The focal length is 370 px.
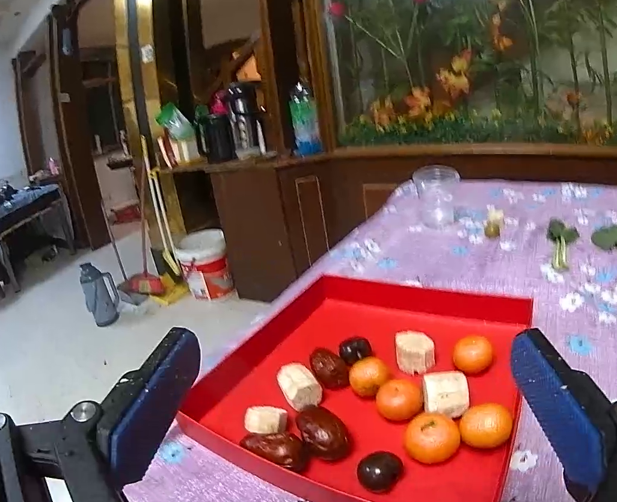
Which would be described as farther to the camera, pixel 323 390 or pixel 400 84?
pixel 400 84

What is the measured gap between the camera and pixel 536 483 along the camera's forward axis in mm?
166

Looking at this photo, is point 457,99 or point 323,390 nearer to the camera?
point 323,390

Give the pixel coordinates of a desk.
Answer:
[26, 201]

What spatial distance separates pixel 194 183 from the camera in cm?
218.2

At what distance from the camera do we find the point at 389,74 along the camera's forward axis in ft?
4.599

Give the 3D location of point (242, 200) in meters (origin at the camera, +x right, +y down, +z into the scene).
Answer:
(-0.314, -0.233, 1.727)

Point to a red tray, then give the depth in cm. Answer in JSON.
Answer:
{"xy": [421, 293], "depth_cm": 36.1}

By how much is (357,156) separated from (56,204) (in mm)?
3181

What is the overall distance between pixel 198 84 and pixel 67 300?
5.801 feet

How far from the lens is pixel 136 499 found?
19.9cm

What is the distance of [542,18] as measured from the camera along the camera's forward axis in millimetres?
985

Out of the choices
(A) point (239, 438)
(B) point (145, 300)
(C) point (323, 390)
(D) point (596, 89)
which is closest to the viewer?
(A) point (239, 438)

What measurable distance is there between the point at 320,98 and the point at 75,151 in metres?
2.810

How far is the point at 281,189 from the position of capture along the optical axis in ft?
5.259

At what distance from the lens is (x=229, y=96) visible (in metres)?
1.845

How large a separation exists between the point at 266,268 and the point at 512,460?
1.675 meters

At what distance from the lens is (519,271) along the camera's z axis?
404mm

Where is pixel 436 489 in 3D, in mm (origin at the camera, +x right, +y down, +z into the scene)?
(74, 152, 187)
